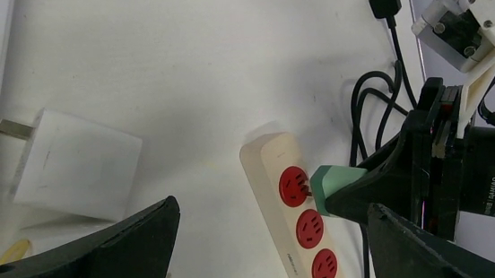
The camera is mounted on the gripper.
[request] Pushing the white adapter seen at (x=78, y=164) leftward: does that bring it nearer the image centre?
[reply] No.
[request] To tow the white adapter toward the nearer side edge of the picture, do you pull it right?
[reply] No.
